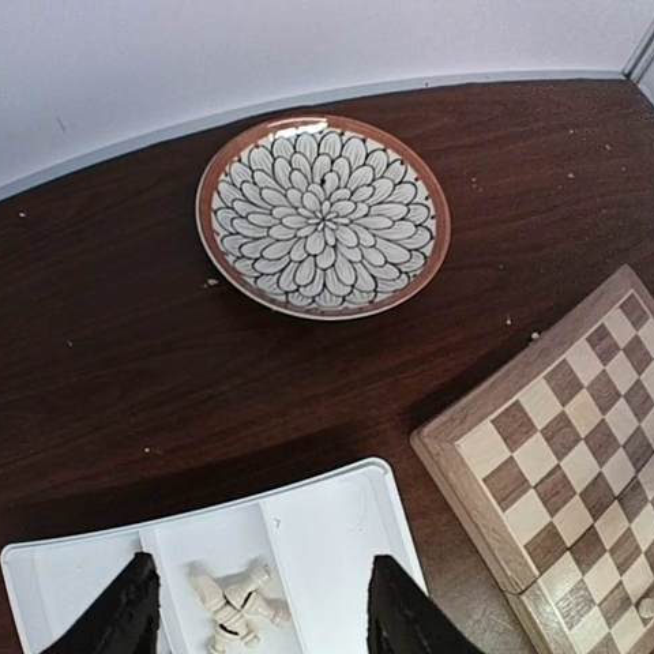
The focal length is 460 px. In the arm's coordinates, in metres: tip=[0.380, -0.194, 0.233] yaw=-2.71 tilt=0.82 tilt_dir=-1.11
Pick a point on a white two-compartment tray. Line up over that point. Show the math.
White two-compartment tray: at (319, 530)
Where the gripper would land: (274, 541)
Error right in the image ≈ 0.031 m
Error up in the image ≈ 0.008 m
Image right, in the arm's axes = (cos(yaw), sin(yaw)) = (cos(-2.71), sin(-2.71)) = (-0.908, -0.418)
Image up, in the arm's axes = (-sin(yaw), cos(yaw)) = (0.418, -0.908)
Move = error right · image right + error up · image up = 0.031 · (-0.908, -0.418) + 0.008 · (0.418, -0.908) = (-0.025, -0.020) m
Goal = tip + move = (0.380, -0.194) + (-0.025, -0.020) = (0.355, -0.214) m
Distance to move = √((-0.025)² + (-0.020)²) = 0.032 m
Lined up already (within 0.02 m)? 0.032 ≥ 0.02, so no
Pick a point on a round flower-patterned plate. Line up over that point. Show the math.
Round flower-patterned plate: at (324, 221)
Where the gripper would land: (274, 541)
Error right in the image ≈ 0.044 m
Error up in the image ≈ 0.252 m
Image right, in the arm's axes = (cos(yaw), sin(yaw)) = (cos(-2.71), sin(-2.71)) = (-0.908, -0.418)
Image up, in the arm's axes = (-sin(yaw), cos(yaw)) = (0.418, -0.908)
Move = error right · image right + error up · image up = 0.044 · (-0.908, -0.418) + 0.252 · (0.418, -0.908) = (0.065, -0.247) m
Goal = tip + move = (0.380, -0.194) + (0.065, -0.247) = (0.445, -0.441) m
Distance to move = √(0.065² + (-0.247)²) = 0.255 m
Lined up already (within 0.02 m)? 0.255 ≥ 0.02, so no
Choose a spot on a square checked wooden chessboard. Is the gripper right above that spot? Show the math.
Square checked wooden chessboard: at (555, 462)
Where the gripper would land: (274, 541)
Error right in the image ≈ 0.209 m
Error up in the image ≈ 0.041 m
Image right, in the arm's axes = (cos(yaw), sin(yaw)) = (cos(-2.71), sin(-2.71)) = (-0.908, -0.418)
Image up, in the arm's axes = (-sin(yaw), cos(yaw)) = (0.418, -0.908)
Move = error right · image right + error up · image up = 0.209 · (-0.908, -0.418) + 0.041 · (0.418, -0.908) = (-0.173, -0.125) m
Goal = tip + move = (0.380, -0.194) + (-0.173, -0.125) = (0.207, -0.319) m
Distance to move = √((-0.173)² + (-0.125)²) = 0.213 m
Lined up (within 0.02 m)? 0.213 ≥ 0.02, so no
